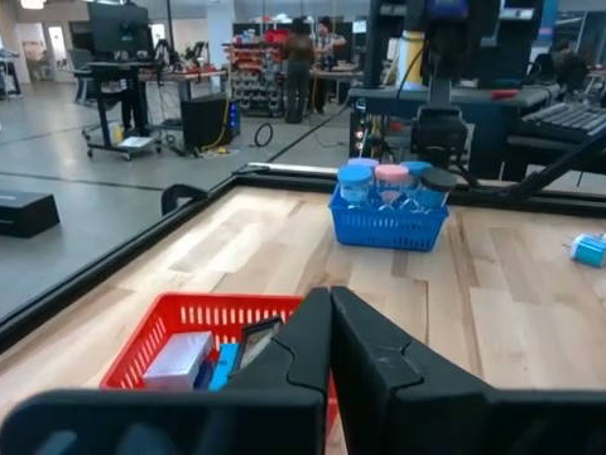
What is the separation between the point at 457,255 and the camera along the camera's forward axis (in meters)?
0.534

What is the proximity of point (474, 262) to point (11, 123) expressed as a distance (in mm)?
6323

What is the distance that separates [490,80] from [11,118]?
20.126 feet

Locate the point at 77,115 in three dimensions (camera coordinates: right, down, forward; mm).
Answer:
(-3096, -1534, 5512)

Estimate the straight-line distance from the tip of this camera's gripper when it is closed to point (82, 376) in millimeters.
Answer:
304

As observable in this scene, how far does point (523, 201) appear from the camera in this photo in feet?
2.251

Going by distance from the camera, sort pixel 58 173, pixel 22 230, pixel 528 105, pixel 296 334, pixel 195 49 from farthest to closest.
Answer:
pixel 195 49 → pixel 58 173 → pixel 22 230 → pixel 528 105 → pixel 296 334

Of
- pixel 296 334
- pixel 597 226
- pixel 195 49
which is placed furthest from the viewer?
pixel 195 49

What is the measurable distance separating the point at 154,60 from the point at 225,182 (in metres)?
3.650

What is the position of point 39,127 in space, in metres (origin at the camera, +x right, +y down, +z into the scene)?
(-3.397, -1.295, 5.156)

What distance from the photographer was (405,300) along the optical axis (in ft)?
1.438

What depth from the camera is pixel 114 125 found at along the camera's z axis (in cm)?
442.3

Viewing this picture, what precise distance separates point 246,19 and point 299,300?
526.8 cm

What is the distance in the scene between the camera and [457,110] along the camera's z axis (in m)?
0.675

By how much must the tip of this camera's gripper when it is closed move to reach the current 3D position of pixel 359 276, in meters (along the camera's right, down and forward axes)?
(0.059, 0.037, 0.374)

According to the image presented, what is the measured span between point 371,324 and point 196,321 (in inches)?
11.21

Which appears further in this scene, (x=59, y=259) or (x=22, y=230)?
(x=22, y=230)

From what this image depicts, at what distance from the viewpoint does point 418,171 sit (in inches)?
20.95

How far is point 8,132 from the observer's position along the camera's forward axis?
499.5 centimetres

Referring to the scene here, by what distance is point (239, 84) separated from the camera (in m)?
5.123

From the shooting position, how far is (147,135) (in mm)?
4512

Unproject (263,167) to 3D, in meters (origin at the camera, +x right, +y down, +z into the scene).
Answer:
(-0.083, -0.124, 0.849)

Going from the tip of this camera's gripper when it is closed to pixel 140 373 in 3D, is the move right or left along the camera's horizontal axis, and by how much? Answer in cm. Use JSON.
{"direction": "left", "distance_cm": 12.1}

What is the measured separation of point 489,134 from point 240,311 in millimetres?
840

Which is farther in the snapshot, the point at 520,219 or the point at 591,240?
the point at 520,219

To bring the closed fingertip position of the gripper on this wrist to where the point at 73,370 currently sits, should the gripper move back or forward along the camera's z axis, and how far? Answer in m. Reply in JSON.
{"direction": "forward", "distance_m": 0.222}

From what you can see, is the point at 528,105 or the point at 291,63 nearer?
the point at 528,105
